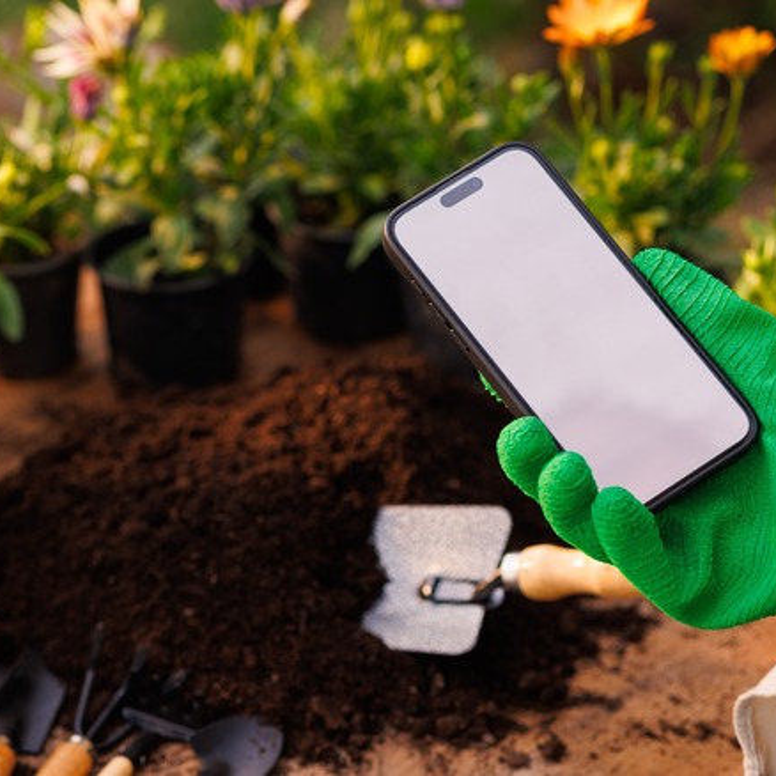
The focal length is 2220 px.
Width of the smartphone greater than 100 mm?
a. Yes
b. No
b
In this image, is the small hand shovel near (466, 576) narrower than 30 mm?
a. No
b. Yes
a
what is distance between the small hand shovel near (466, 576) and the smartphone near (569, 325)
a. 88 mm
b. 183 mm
b
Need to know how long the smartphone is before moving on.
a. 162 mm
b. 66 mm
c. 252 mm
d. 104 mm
a
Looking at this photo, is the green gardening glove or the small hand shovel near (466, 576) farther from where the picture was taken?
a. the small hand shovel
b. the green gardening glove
a
